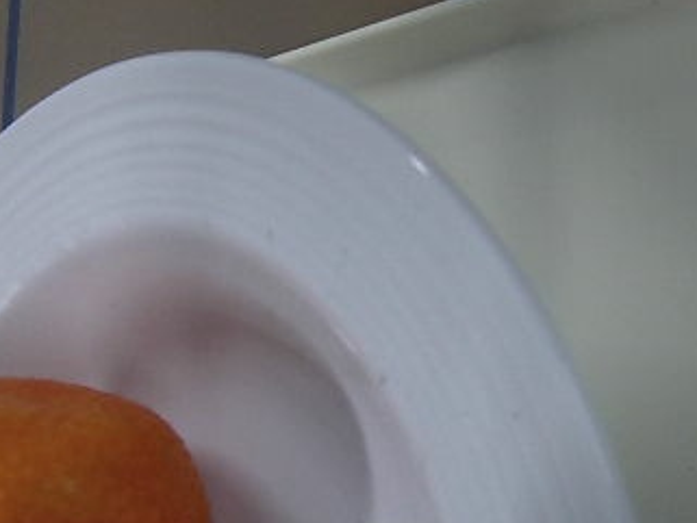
> Could you estimate how far the spot at pixel (181,324) is from the camera?
roughly 181 mm
> Could you estimate how far the spot at pixel (535,40) is from the camera?
roughly 227 mm
> Could you estimate how far the spot at pixel (376,519) is from the camera?
roughly 163 mm
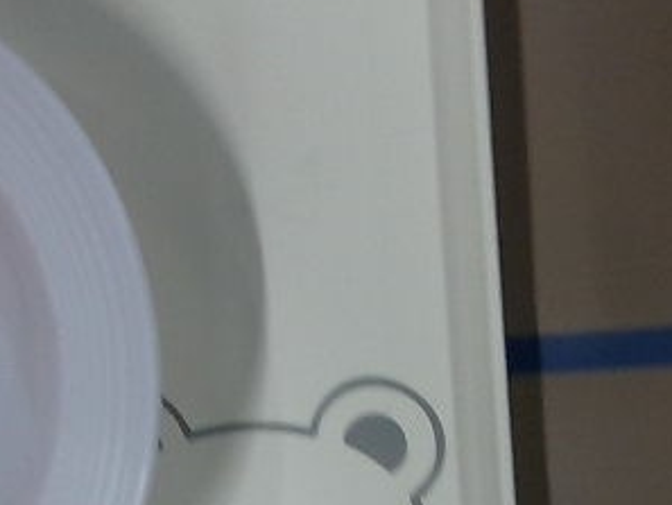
> Could you estimate how far the spot at pixel (26,161) is from the camera?
roughly 266 mm
> Could you estimate how far the spot at pixel (349,234) is from the camera?
roughly 270 mm
> Could you estimate how far the spot at pixel (661,315) is from the camera?
roughly 253 mm
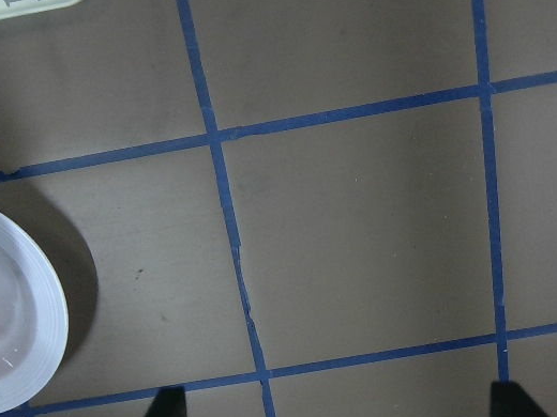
> Could you estimate how far the spot at pixel (483,400) is from the camera?
roughly 495 mm
> Could you estimate how far the spot at pixel (62,268) is from the camera?
roughly 474 mm
> Could you estimate how far the spot at pixel (397,148) is from the camera?
roughly 435 mm
